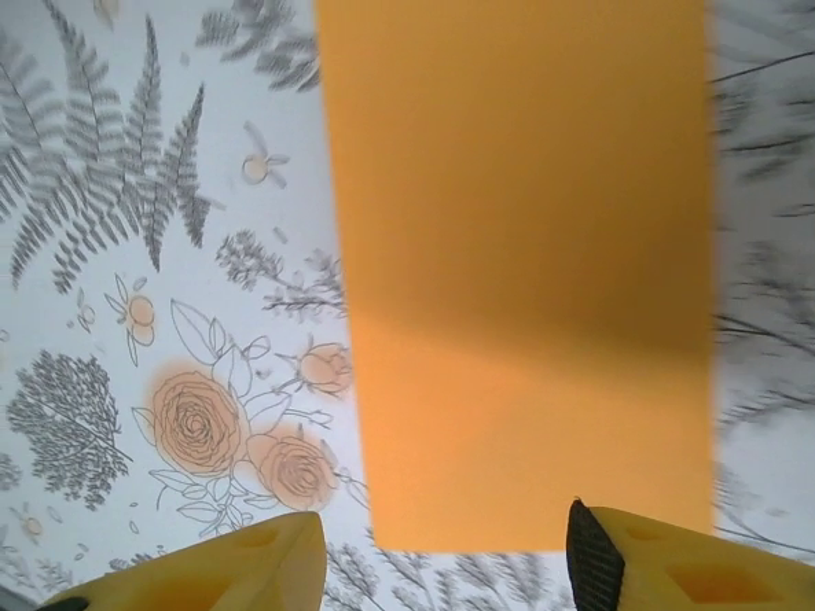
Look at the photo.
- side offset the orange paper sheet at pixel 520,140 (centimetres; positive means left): -2.0
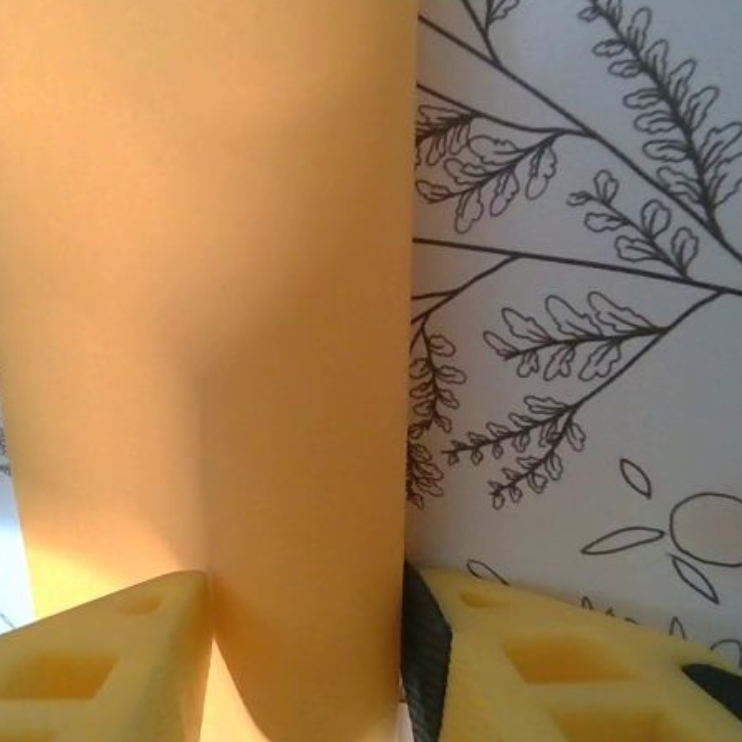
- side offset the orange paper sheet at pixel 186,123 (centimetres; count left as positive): 1.5
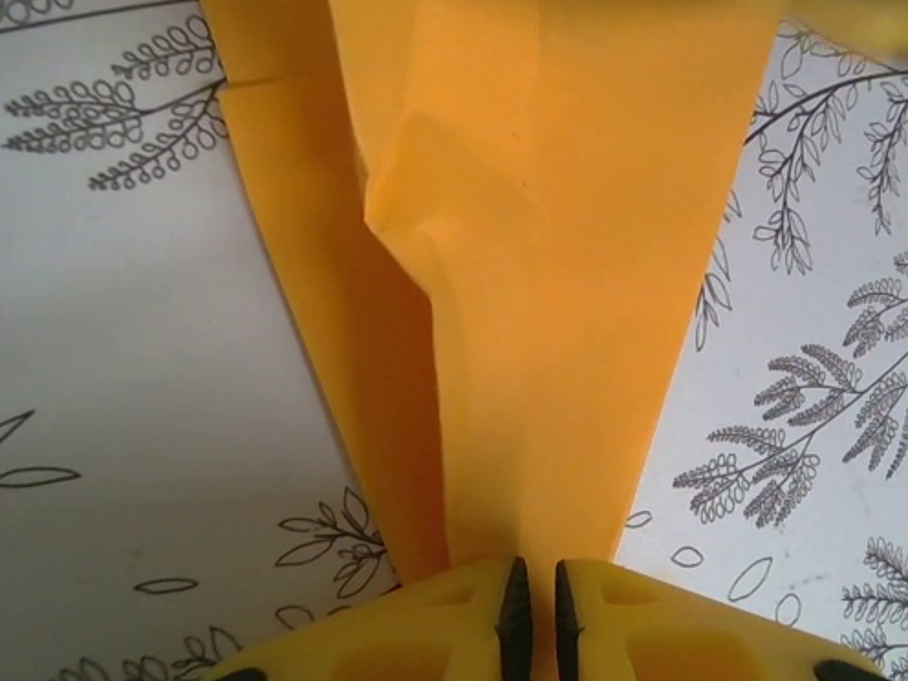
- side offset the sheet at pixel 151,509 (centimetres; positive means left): 4.2
